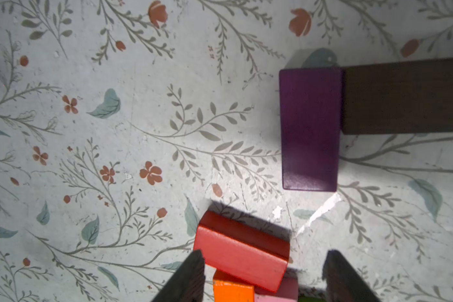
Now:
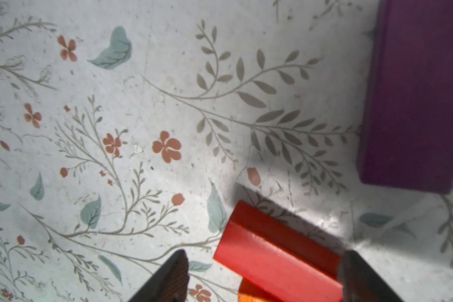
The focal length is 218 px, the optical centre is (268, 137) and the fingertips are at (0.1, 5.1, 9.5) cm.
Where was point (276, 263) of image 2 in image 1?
[237, 253]
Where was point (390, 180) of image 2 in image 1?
[300, 186]
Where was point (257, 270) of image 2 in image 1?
[224, 260]
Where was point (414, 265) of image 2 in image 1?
[335, 244]
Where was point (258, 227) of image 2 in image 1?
[222, 228]
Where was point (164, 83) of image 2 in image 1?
[146, 127]
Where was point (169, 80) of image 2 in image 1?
[149, 124]
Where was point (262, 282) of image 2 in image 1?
[229, 269]
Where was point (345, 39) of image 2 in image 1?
[265, 95]
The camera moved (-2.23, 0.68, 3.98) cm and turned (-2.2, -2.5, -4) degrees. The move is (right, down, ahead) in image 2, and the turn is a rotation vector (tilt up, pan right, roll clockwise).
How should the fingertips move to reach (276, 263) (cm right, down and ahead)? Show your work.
Same point in image 1: (237, 253)
Lens distortion: small
Without the rotation = (237, 253) rotated by (2.2, 2.5, 4) degrees = (240, 240)
Shift in x = 240 − 276 = -36 px
Pixels from centre = 240 − 268 = -28 px
Depth = (focal length × move right − pixels from centre × move ahead) ÷ shift = (218 × (-2.23) − (-28) × 3.98) ÷ (-36) = (-486.14 − (-111.44)) ÷ (-36) = -374.7 ÷ (-36) = 10.4 cm
Right of the camera ≈ 0.4 cm
Down from the camera ≈ 5.6 cm
Offset = (right, down, depth) − fingertips = (0.4, 5.6, 10.4) − (0.1, 5.1, 9.5) = (0.3, 0.5, 0.9) cm
Would closing now pinch that exact spot? maybe
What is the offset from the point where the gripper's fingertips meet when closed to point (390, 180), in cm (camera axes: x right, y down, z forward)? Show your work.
Same point in image 1: (300, 186)
Lens distortion: small
Without the rotation = (300, 186) rotated by (2.2, 2.5, 4) degrees = (306, 180)
Shift in x = 306 − 390 = -84 px
Pixels from centre = 306 − 268 = 38 px
Depth = (focal length × move right − pixels from centre × move ahead) ÷ shift = (218 × (-2.23) − 38 × 3.98) ÷ (-84) = (-486.14 − 151.24) ÷ (-84) = -637.38 ÷ (-84) = 7.6 cm
Right of the camera = (x − centre x) × depth ÷ focal length = (390 − 268) × 7.6 ÷ 218 = 4.3 cm
Down from the camera = (y − centre y) × depth ÷ focal length = (180 − 137) × 7.6 ÷ 218 = 1.5 cm
Offset = (right, down, depth) − fingertips = (4.3, 1.5, 7.6) − (0.1, 5.1, 9.5) = (4.2, -3.6, -1.9) cm
Would closing now pinch that exact spot? no
